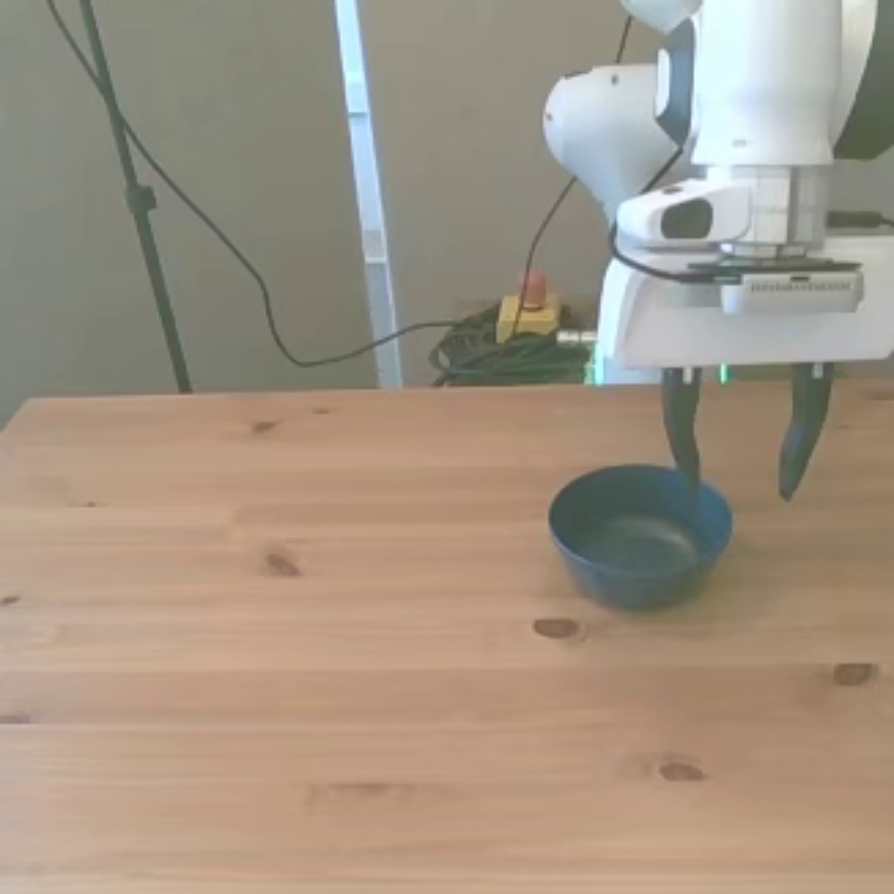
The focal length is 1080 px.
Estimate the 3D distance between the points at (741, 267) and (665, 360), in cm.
7.4
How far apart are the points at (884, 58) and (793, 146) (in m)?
0.126
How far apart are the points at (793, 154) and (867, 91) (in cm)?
11.4
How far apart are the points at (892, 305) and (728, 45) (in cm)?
19.9
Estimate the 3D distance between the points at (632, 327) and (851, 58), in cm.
23.1
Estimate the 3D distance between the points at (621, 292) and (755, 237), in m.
0.086
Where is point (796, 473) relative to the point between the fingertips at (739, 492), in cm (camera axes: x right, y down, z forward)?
3.7, -1.3, -1.0
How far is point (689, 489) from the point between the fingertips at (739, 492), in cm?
4.1
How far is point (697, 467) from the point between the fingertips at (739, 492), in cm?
4.3
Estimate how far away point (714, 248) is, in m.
0.663
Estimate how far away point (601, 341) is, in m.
0.691
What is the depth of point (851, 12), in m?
0.720
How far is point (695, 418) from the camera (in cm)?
70.9
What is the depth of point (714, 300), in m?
0.683
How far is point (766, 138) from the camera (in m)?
0.635
